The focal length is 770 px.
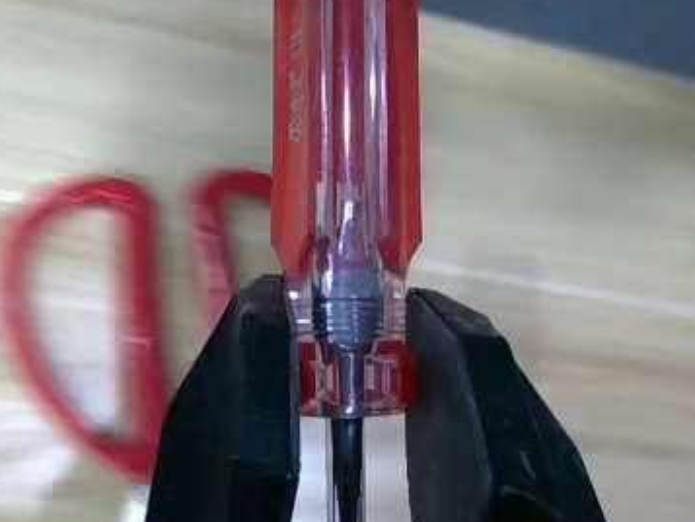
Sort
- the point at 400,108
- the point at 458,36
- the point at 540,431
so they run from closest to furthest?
the point at 540,431 → the point at 400,108 → the point at 458,36

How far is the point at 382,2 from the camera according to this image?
4.89 inches

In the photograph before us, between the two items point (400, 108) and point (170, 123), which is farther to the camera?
point (170, 123)

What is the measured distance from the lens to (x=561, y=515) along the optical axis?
80 millimetres

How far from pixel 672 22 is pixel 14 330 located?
0.848 feet

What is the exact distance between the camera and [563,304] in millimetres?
253

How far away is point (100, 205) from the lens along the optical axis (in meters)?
0.225

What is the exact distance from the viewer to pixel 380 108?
121mm

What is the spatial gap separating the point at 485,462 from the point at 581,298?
0.180m

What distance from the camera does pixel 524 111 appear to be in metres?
0.275

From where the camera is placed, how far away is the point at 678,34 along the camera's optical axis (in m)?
0.304

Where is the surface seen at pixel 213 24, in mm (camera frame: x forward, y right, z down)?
(256, -46, -80)

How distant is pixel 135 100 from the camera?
241mm

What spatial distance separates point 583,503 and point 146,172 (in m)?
0.182

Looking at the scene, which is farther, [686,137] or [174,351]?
[686,137]

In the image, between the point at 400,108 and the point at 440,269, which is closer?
the point at 400,108

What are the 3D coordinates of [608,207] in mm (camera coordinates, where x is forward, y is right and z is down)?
(270, 89, -18)

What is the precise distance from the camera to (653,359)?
9.98 inches

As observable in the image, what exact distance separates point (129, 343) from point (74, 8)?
0.113 meters

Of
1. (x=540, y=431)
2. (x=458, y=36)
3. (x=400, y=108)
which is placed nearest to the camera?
(x=540, y=431)

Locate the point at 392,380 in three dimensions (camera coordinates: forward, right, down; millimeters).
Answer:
(116, 6, 18)

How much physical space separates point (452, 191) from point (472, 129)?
2.6 cm
